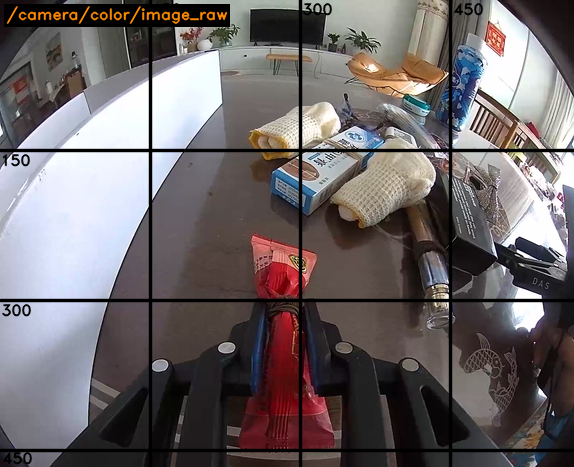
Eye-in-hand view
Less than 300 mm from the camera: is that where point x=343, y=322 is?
yes
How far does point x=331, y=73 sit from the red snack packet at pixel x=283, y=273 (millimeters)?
2879 mm
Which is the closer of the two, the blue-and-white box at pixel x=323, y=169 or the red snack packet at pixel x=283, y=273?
the red snack packet
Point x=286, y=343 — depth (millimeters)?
91 mm
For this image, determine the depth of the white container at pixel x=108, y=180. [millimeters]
108 mm
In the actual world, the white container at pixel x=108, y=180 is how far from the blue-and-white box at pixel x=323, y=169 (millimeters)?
163 mm
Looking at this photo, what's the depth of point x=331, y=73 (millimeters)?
1978 mm
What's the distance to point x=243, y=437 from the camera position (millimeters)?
68 mm
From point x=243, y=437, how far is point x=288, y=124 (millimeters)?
230 mm
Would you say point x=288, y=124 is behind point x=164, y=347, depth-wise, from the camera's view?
yes
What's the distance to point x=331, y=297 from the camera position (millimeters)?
137 mm
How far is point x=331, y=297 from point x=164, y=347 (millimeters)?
111 mm
